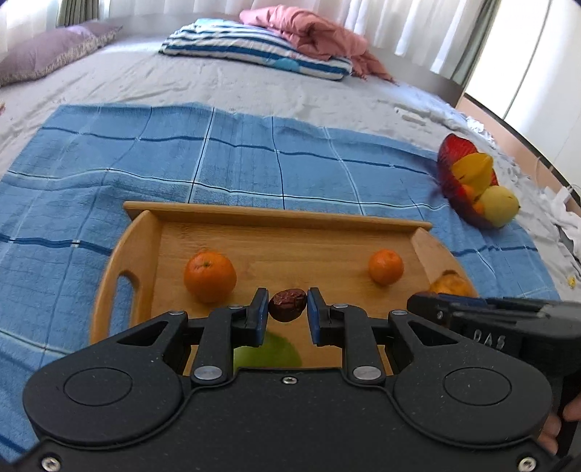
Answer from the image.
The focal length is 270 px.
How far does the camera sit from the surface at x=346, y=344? 7.5 centimeters
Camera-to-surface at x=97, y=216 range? 23.0 centimeters
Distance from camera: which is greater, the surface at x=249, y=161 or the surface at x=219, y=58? the surface at x=219, y=58
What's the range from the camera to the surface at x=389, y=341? 9.1 centimeters
